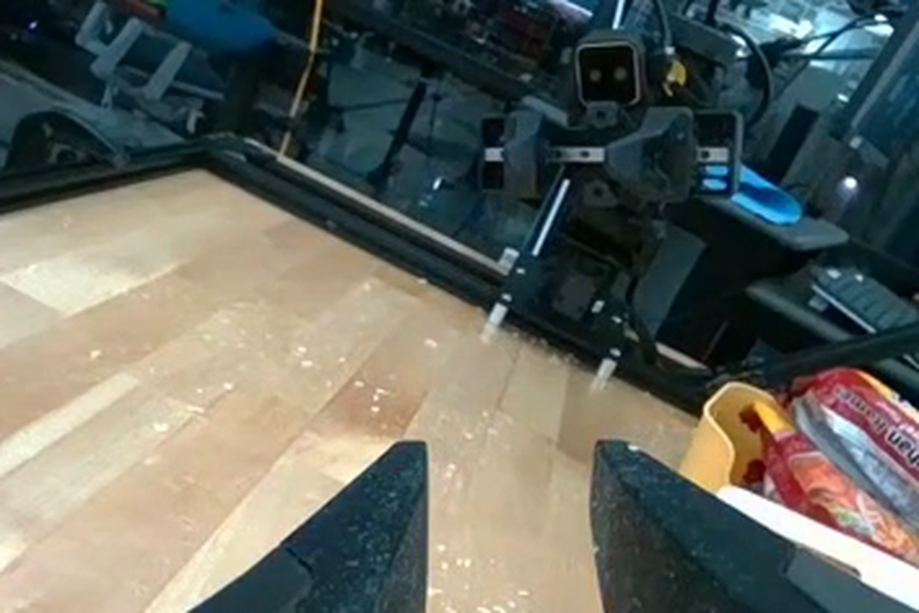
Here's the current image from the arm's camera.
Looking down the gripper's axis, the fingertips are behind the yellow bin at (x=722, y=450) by 33.5 cm.
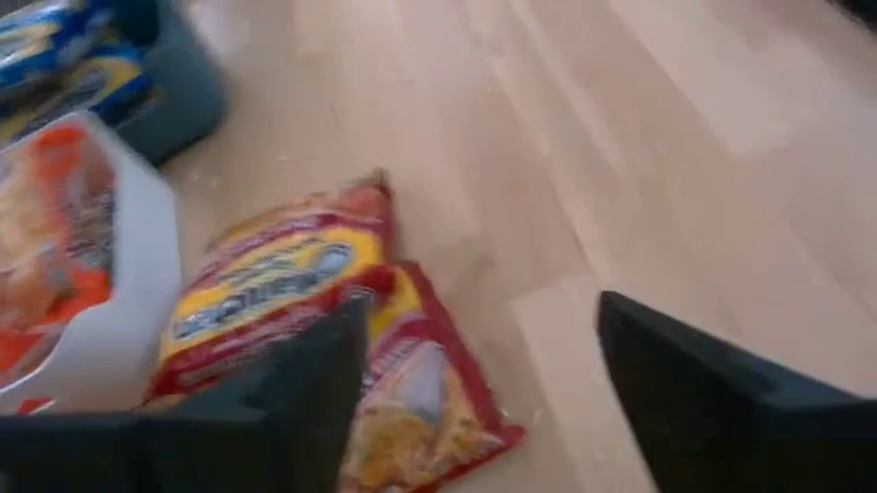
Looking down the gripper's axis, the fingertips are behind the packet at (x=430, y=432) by 3.6 cm.
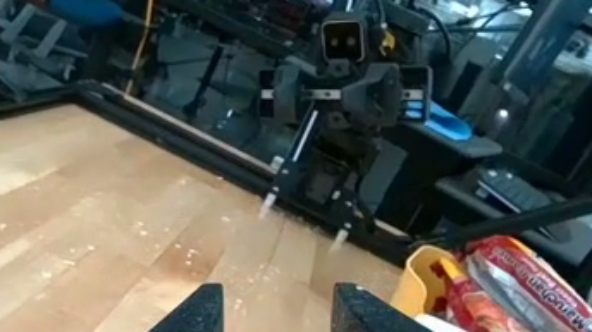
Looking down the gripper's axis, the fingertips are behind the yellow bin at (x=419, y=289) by 34.0 cm.
